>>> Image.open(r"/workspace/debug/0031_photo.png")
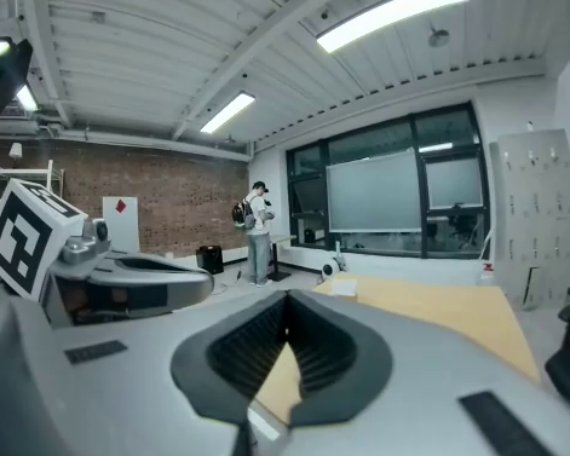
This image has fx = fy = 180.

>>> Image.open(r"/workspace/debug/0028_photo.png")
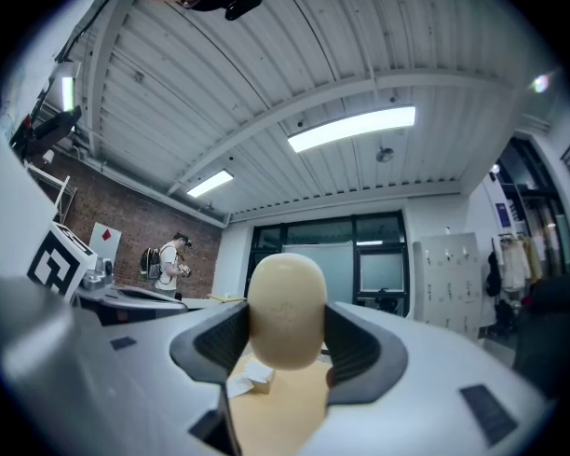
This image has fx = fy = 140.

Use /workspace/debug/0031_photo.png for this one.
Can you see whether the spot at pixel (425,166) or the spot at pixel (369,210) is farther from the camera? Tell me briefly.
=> The spot at pixel (369,210) lies farther out.
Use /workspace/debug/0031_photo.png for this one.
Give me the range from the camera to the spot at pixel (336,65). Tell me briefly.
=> About 154cm from the camera.
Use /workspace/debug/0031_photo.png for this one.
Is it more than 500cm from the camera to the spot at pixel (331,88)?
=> nope
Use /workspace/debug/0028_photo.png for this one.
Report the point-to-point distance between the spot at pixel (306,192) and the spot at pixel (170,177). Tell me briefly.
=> That's roughly 280cm.
